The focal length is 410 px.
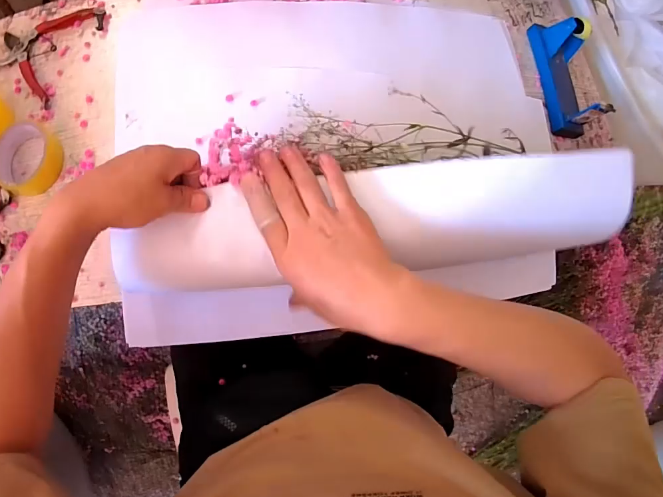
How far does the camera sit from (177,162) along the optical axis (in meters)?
0.332

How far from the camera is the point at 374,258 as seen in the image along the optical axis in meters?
0.318

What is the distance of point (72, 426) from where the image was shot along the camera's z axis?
3.071ft

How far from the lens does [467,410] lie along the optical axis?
123.0 centimetres

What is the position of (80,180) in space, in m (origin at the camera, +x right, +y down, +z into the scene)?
(-0.191, -0.052, 0.269)

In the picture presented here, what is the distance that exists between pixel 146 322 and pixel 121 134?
23.4 centimetres

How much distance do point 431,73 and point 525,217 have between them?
28.8 cm

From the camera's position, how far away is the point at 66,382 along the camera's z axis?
3.040ft

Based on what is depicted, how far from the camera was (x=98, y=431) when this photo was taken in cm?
95.2

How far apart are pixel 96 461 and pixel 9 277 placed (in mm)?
1036

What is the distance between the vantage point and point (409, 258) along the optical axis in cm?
34.7

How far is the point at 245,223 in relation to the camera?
35.7cm

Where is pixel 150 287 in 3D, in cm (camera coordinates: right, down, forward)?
(-16.7, 3.7, 35.4)

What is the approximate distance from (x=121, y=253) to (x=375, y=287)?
9.12 inches

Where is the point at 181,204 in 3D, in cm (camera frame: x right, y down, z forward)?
(-13.3, -3.9, 34.8)

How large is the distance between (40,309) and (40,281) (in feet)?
0.070

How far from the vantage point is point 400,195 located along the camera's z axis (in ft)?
1.160

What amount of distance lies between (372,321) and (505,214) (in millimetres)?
154
